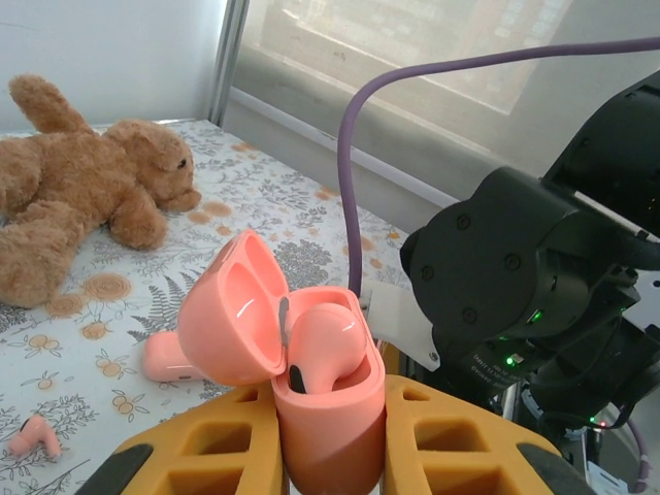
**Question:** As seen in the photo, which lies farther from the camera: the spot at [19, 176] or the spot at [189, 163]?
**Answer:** the spot at [189, 163]

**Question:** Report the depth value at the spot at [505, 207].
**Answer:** 0.15 m

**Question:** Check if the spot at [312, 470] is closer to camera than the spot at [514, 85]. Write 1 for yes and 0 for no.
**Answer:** 1

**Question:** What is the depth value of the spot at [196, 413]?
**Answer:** 0.07 m

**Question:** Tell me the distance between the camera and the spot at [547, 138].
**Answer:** 0.69 m

